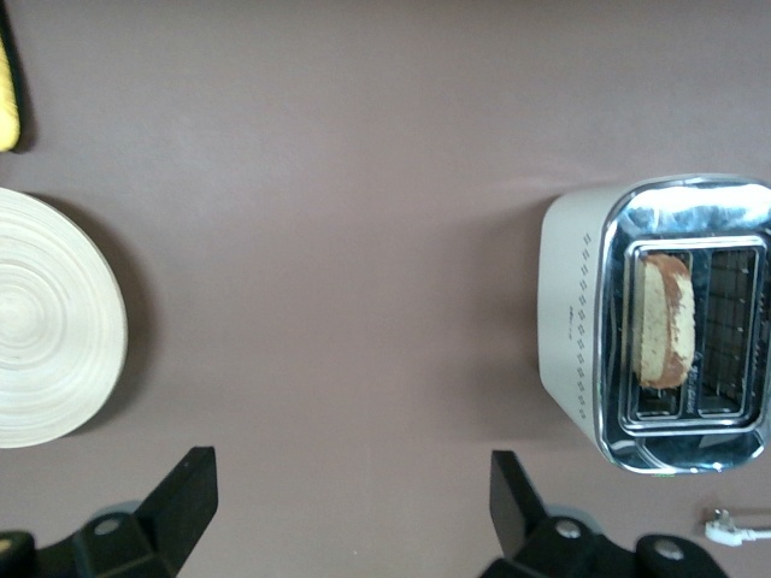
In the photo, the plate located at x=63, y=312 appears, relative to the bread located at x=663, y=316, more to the left.
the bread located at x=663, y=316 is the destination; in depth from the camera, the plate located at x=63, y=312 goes closer
